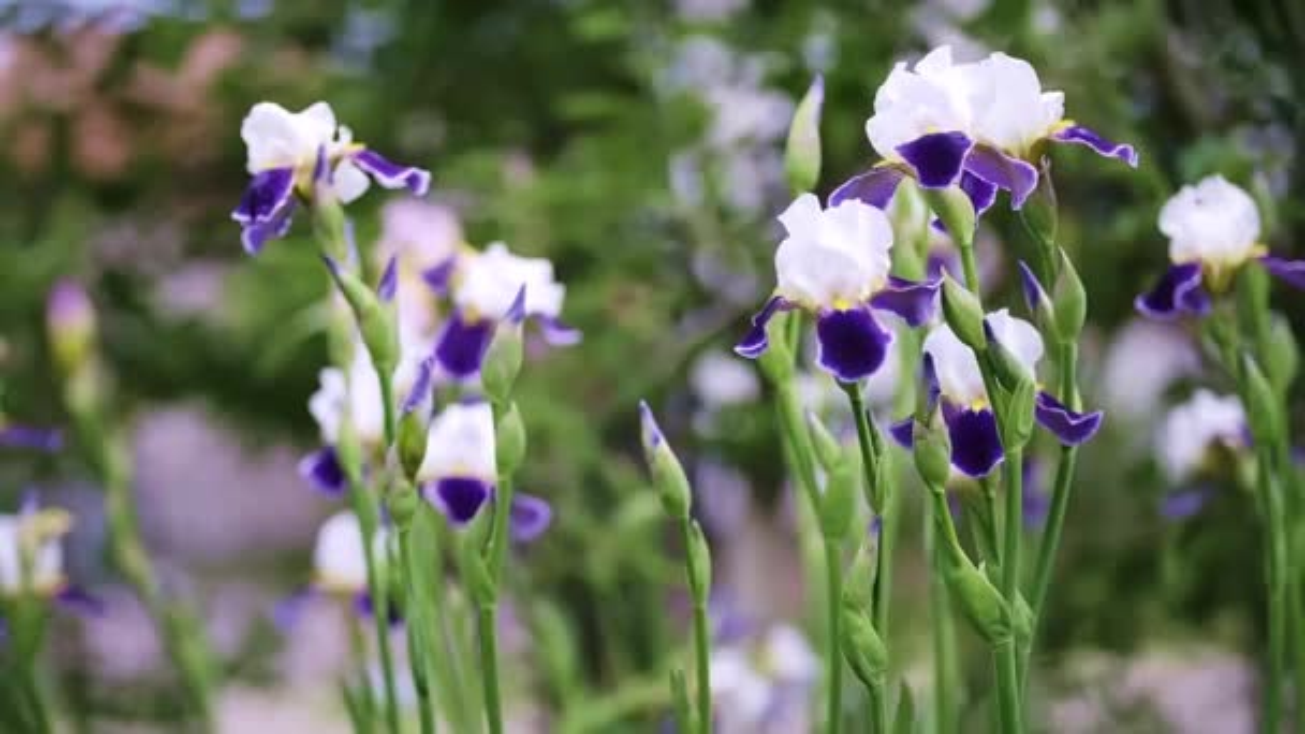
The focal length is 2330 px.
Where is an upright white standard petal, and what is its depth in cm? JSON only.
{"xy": [831, 252], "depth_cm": 95.2}
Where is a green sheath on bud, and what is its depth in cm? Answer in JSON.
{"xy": [805, 140], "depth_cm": 107.6}
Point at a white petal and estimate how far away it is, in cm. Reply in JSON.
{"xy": [1211, 224], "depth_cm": 111.2}
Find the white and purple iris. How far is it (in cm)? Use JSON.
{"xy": [966, 129], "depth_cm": 95.0}
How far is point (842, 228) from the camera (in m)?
0.954
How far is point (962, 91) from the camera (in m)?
0.955
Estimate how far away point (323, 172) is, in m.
1.046
